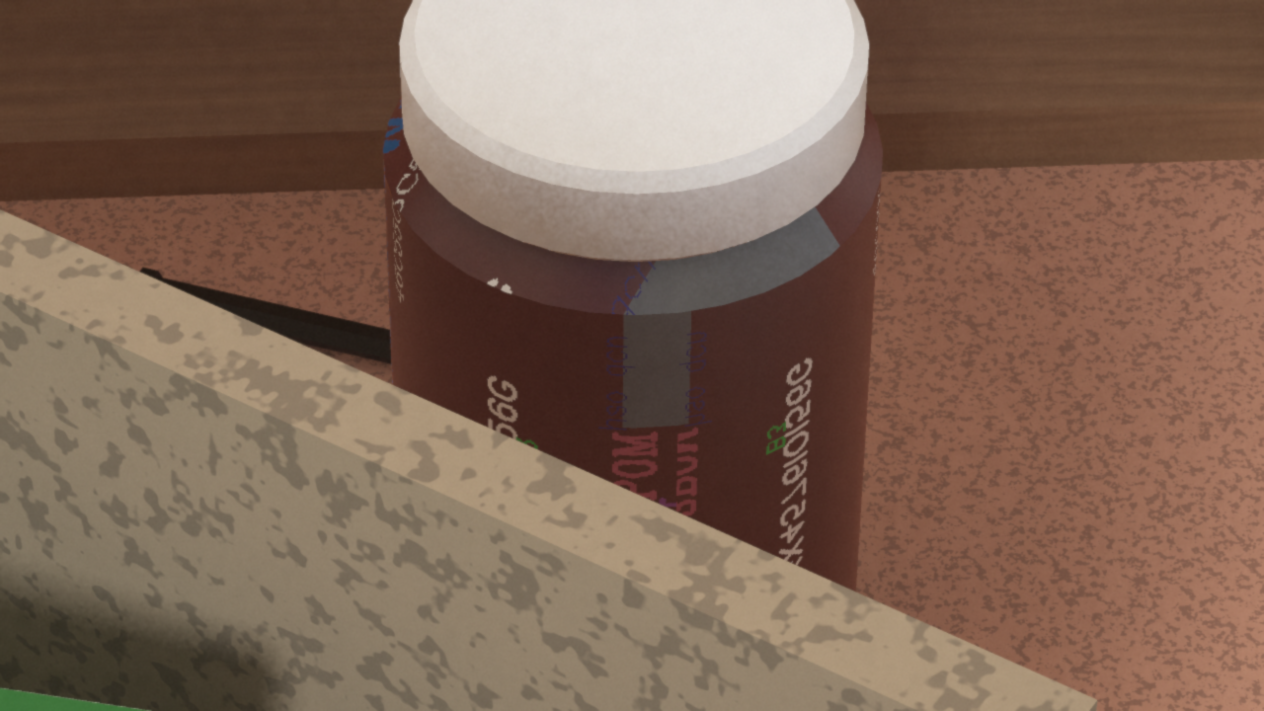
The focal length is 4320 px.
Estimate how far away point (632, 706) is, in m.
0.351
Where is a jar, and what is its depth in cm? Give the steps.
Pixel: (648, 248)
Edges: (388, 267), (873, 296)
Size in pixels = sqrt((873 - 388)^2 + (296 - 267)^2) = 486 px
Real size ≈ 6.5 cm
Distance from the camera = focal length * real size / size in pixels = 4320 * 6.5 / 486 = 57.8 cm
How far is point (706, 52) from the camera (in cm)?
56.3
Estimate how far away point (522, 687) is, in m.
0.358
